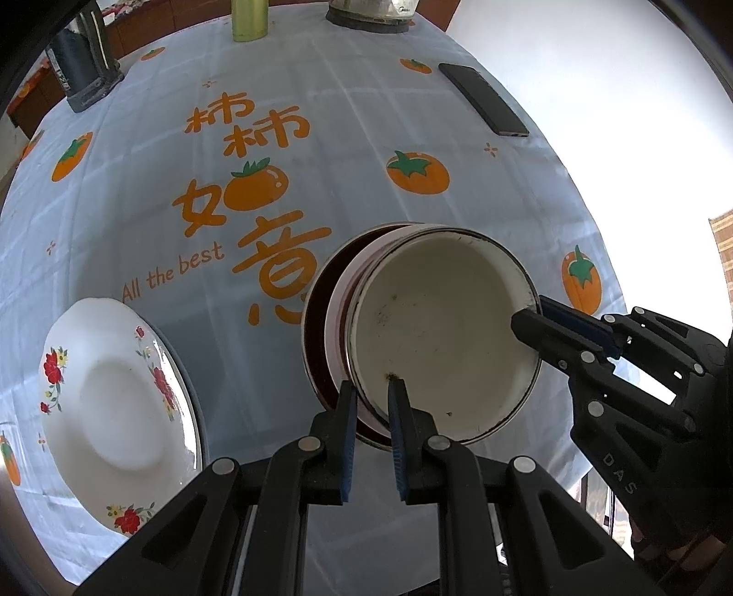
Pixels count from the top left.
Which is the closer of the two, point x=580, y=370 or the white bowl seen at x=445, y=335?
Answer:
Point x=580, y=370
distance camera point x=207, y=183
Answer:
0.199 m
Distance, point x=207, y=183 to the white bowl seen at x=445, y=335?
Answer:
0.231 m
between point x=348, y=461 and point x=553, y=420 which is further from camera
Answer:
Point x=553, y=420
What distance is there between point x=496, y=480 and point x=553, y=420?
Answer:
0.223 m
